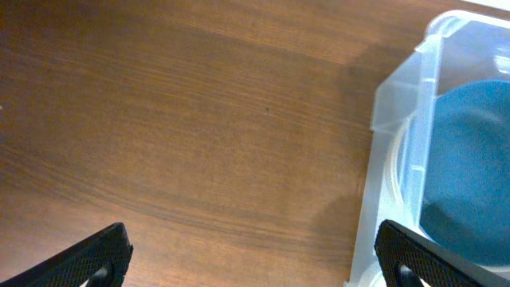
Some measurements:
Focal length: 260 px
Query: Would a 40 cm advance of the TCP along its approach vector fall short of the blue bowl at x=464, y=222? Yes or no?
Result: no
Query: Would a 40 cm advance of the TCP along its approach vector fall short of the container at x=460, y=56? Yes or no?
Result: no
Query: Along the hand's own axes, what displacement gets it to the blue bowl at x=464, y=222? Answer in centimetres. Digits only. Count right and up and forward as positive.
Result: (26.4, -15.8, 17.7)
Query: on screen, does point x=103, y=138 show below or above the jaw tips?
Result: above
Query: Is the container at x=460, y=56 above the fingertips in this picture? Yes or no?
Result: yes
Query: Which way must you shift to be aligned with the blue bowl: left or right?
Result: right
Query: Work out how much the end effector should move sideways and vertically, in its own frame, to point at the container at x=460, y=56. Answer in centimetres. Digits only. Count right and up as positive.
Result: (23.4, 3.4)
